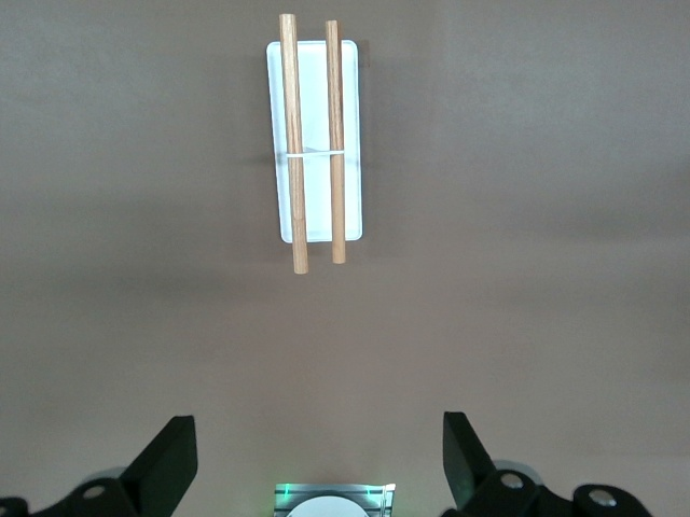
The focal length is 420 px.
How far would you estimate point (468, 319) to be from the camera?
60.1cm

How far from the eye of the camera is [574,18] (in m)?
0.492

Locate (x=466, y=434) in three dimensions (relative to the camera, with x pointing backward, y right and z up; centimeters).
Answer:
(-12.9, 3.7, -5.3)

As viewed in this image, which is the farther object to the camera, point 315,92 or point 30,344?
point 30,344

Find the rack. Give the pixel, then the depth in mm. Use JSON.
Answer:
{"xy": [316, 141], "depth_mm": 493}

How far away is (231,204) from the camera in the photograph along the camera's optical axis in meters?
0.537

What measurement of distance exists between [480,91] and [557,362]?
412mm

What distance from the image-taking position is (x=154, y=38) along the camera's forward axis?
476mm

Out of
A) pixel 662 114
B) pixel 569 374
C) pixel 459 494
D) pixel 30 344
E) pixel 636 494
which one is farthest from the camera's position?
pixel 636 494

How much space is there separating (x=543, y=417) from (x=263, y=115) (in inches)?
24.11

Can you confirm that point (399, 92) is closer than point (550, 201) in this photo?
Yes

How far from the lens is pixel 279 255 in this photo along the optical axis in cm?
56.1

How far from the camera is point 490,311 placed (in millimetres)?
599

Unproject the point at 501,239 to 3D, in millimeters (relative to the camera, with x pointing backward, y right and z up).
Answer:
(-568, 209, 32)

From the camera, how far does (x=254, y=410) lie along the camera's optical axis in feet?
2.068

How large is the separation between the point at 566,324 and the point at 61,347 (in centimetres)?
72.5

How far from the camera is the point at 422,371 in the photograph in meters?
0.623

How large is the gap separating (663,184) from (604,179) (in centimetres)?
8.4
